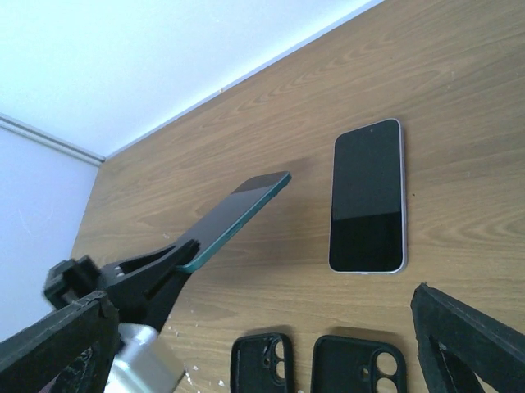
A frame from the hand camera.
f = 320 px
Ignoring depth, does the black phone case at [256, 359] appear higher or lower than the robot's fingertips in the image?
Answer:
Lower
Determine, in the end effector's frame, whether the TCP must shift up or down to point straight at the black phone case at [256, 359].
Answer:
Down
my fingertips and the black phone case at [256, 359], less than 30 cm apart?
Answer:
Yes
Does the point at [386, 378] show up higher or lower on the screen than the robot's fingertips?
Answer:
Lower
